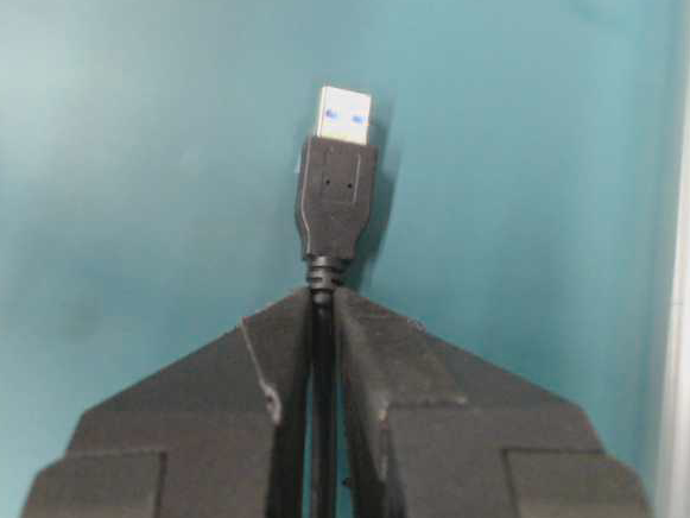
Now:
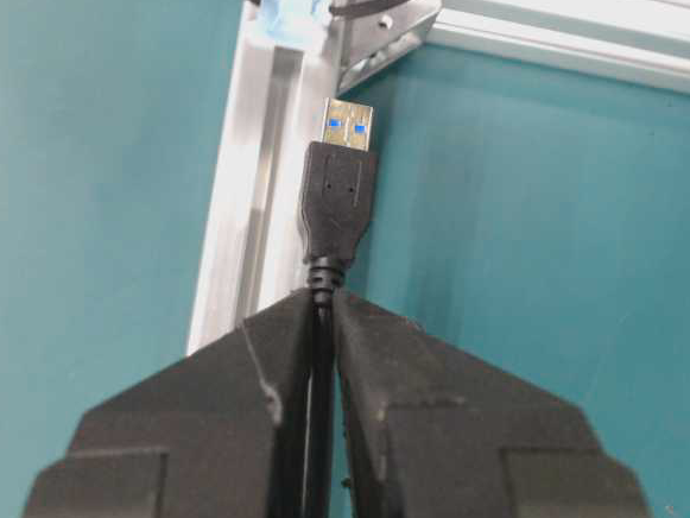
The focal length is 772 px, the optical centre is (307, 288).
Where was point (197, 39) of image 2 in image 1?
out of view
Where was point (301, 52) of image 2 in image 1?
out of view
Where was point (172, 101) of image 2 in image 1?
out of view
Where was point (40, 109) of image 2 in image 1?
out of view
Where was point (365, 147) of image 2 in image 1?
moved
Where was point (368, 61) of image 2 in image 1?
out of view
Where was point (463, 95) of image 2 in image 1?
out of view
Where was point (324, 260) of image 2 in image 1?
moved
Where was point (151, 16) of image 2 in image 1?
out of view
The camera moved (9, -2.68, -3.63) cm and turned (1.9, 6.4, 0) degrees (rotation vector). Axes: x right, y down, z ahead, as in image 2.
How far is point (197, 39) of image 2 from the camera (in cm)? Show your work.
Same point in image 1: out of view, so can't triangulate
Estimated depth ≈ 24.7 cm
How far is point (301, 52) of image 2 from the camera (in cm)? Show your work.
Same point in image 1: out of view, so can't triangulate
Estimated depth ≈ 22.0 cm
